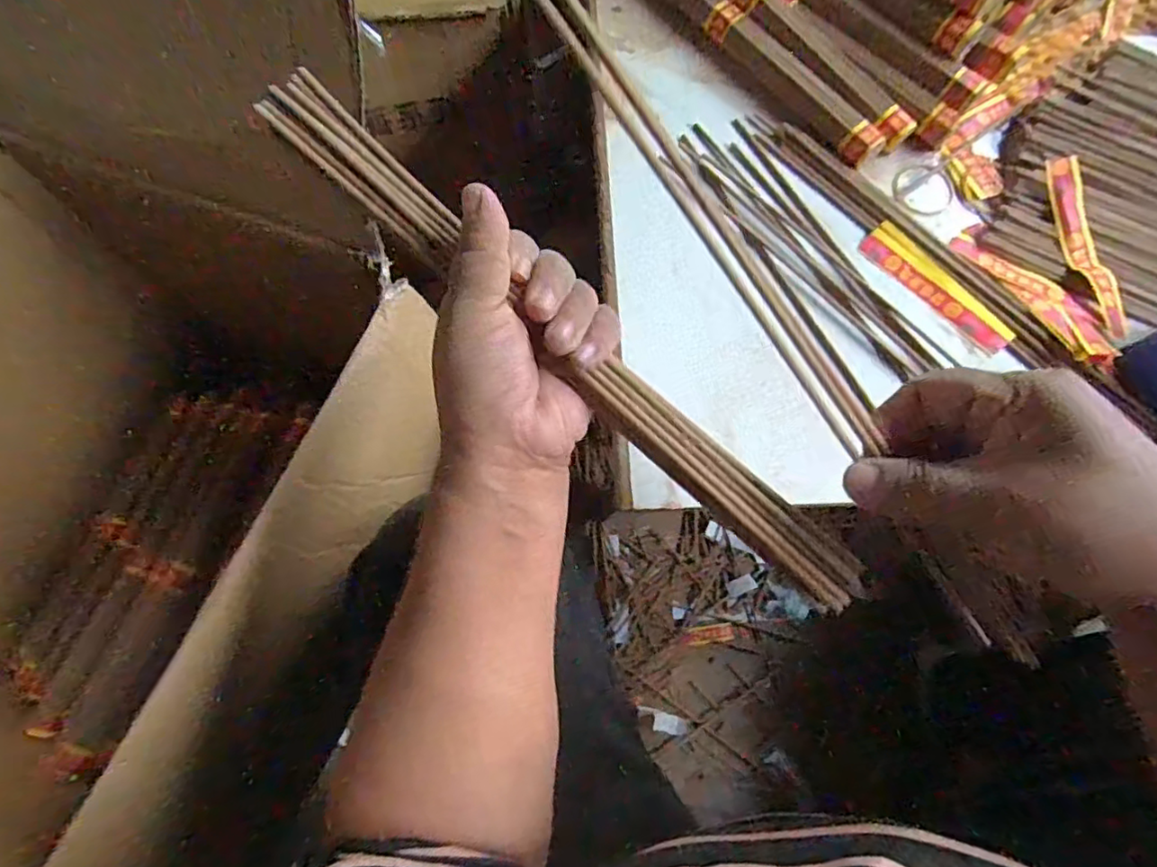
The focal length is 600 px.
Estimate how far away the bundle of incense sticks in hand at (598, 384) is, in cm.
25.0
